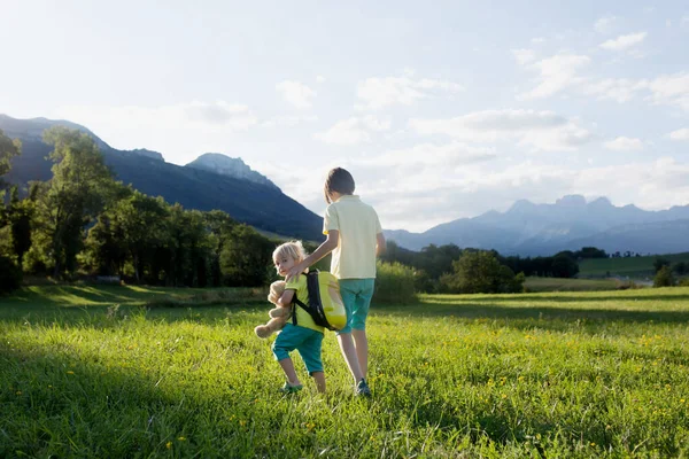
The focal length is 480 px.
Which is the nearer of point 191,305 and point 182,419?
point 182,419

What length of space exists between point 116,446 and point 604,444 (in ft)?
10.5

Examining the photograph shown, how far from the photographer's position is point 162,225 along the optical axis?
61.6m

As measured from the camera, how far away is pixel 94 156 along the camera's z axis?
44.0 metres

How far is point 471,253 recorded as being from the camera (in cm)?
7506

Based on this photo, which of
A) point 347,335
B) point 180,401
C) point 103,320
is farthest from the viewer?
point 103,320

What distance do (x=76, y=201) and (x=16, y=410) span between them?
47.6 m

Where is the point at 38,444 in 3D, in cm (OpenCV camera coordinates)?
(-193, 136, 303)

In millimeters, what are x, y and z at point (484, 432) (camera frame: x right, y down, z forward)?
(965, 1401, 3316)

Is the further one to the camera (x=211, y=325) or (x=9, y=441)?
(x=211, y=325)

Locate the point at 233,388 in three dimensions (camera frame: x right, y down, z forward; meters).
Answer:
(-1.00, 1.44, 4.33)

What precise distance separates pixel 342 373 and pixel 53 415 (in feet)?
8.39

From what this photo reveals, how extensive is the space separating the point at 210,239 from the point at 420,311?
5298cm

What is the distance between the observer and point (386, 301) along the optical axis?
3114cm

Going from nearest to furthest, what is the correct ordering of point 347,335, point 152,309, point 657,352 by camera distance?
point 347,335 < point 657,352 < point 152,309

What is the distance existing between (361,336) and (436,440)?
5.25ft

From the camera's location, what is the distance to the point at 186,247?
66.4 meters

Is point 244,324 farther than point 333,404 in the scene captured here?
Yes

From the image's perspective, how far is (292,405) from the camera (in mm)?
3730

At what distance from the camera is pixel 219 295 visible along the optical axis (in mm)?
28281

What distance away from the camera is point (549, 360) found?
5.82m

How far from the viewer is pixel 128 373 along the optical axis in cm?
448

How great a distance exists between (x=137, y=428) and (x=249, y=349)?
2.95 metres
